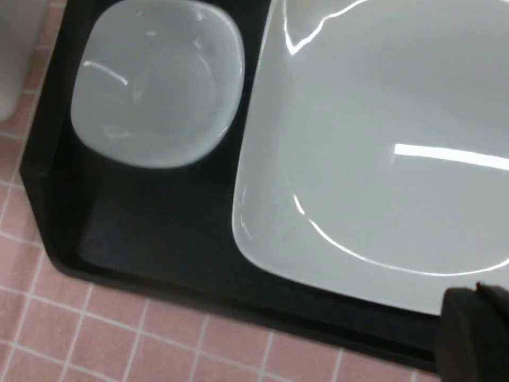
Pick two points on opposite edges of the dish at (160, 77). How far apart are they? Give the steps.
Actual size ≈ 12.7 cm
Edges: (79, 67), (239, 97)
Size in the image = √((239 - 79)² + (97 - 67)²) = 163 px
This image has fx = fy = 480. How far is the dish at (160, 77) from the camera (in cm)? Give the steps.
Depth = focal length · actual size / size in the image = 480 · 12.7 / 163 = 37.4 cm
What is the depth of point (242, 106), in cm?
36.1
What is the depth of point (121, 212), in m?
0.370
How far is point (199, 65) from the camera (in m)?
0.370
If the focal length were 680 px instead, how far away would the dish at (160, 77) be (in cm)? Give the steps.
Depth = focal length · actual size / size in the image = 680 · 12.7 / 163 = 53.0 cm
